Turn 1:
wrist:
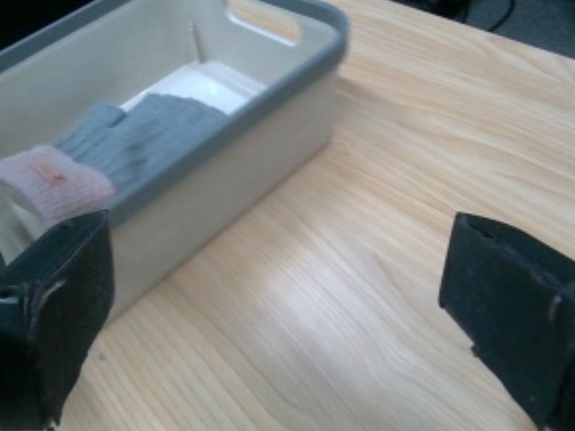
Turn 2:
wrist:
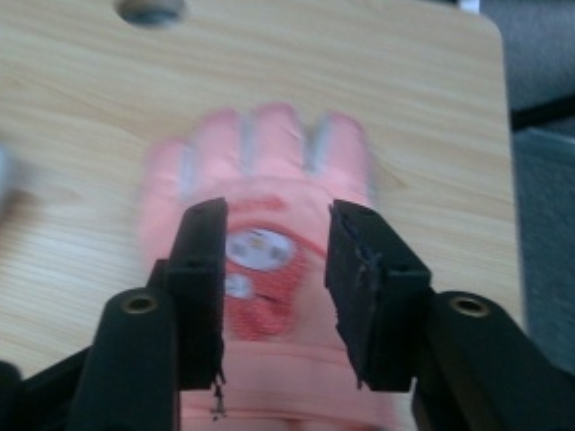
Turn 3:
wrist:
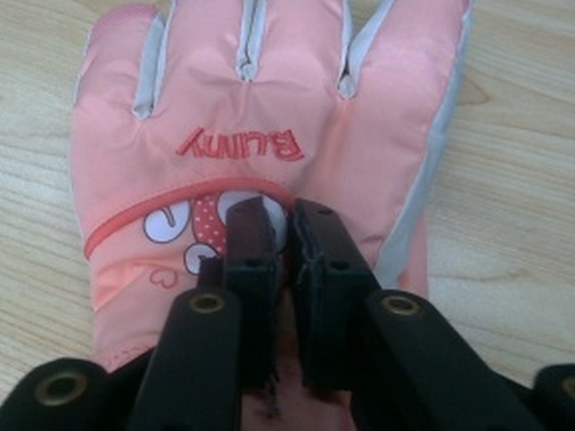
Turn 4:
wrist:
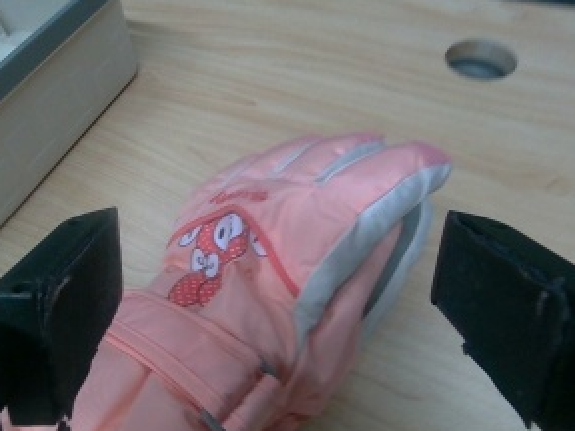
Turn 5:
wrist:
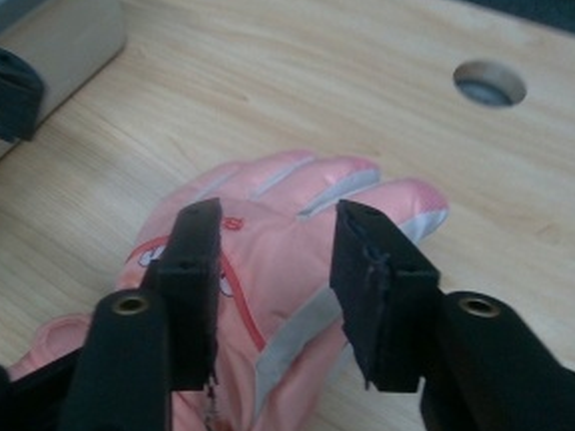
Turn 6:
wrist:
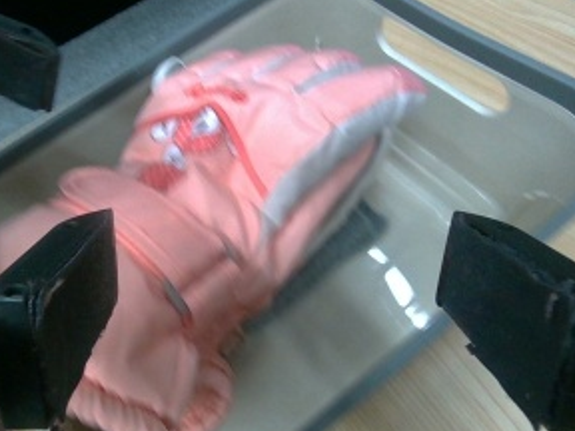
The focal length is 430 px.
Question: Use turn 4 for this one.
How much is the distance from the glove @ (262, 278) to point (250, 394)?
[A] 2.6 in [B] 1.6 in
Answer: [B]

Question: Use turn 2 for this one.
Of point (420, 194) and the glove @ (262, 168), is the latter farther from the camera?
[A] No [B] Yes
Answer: [A]

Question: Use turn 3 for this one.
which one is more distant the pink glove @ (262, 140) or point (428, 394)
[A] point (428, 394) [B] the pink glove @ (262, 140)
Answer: [B]

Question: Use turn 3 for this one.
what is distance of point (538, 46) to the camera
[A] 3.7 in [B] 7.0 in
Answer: [B]

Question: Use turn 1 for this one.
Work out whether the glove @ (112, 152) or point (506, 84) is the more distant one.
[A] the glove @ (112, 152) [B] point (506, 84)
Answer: [B]

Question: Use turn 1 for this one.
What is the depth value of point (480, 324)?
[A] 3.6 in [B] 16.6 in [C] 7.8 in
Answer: [A]

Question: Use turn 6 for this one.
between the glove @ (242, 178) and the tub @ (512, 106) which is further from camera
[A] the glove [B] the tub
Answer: [B]

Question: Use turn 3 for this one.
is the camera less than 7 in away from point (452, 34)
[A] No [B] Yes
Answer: [B]

